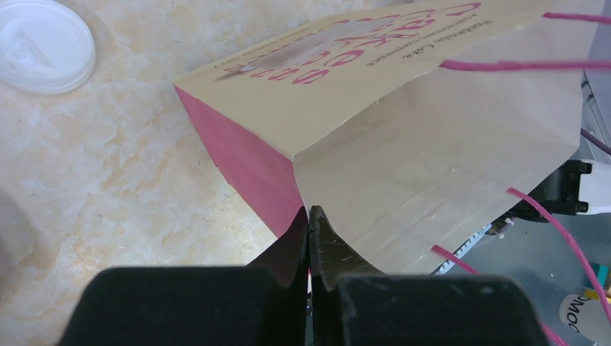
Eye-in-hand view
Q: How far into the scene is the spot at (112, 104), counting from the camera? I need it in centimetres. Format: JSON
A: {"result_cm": 34.6}
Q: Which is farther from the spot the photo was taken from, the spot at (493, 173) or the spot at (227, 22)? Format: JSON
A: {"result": "spot at (227, 22)"}
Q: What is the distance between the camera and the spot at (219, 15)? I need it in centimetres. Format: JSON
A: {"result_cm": 37.6}
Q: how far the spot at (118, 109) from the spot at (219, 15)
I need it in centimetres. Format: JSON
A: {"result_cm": 16.2}
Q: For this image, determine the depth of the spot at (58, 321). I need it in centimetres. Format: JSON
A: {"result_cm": 34.1}
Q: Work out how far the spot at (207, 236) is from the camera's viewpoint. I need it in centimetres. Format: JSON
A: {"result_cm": 38.7}
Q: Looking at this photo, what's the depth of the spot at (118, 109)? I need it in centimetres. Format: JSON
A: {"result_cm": 34.8}
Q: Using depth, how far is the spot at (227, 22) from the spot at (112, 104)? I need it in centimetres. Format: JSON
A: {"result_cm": 16.5}
